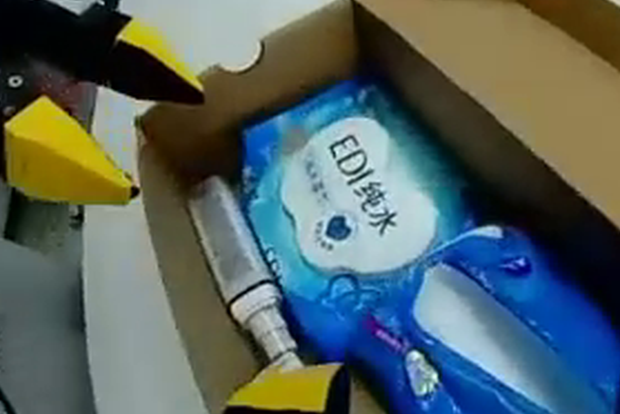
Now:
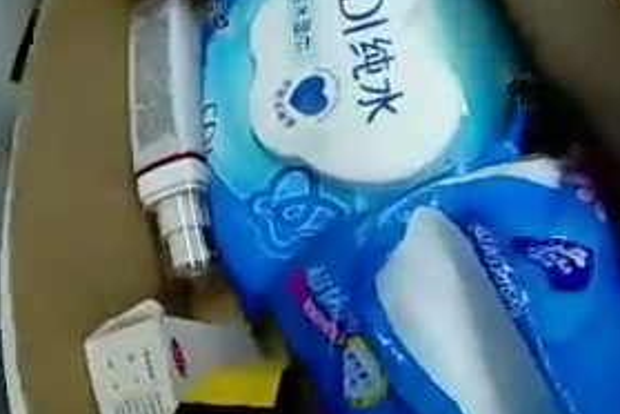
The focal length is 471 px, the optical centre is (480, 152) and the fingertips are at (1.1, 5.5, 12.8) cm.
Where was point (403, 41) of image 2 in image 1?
[388, 181]
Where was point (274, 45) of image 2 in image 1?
[301, 202]
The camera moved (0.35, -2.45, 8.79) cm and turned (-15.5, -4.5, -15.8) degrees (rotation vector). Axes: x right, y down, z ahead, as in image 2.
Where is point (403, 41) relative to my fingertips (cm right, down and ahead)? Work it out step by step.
Same point in image 1: (388, 181)
Lens distortion: small
Without the rotation = (388, 181) rotated by (15.5, 4.5, 15.8) degrees = (437, 32)
Shift in x = 437 - 403 = 34 px
Pixels from centre = 437 - 480 = -43 px
Depth = (focal length * move right - pixels from centre * move ahead) / shift = (471 * 0.35 - (-43) * 8.79) / 34 = (164.85 - (-377.97)) / 34 = 542.82 / 34 = 16.0 cm
Right of the camera ≈ -2.7 cm
Down from the camera ≈ -3.9 cm
From the fingertips = (right, down, depth) - fingertips = (-2.7, -3.9, 16.0) - (1.1, 5.5, 12.8) = (-3.8, -9.4, 3.2) cm
Between the fingers? no
